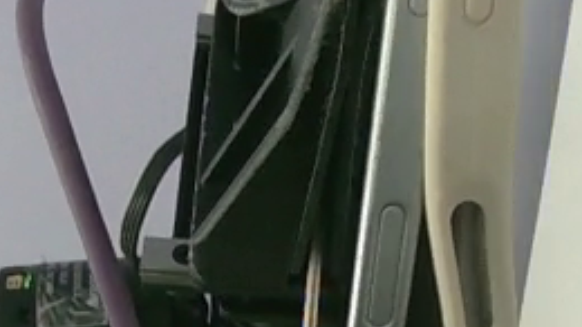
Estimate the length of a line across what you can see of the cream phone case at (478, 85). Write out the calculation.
Real size ≈ 1.1 cm
Endpoints: (428, 84), (517, 86)
Apparent size = √((517 - 428)² + (86 - 84)²) = 89 px
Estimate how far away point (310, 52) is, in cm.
14.5
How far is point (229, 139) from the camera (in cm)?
18.4
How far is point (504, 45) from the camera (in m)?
0.109
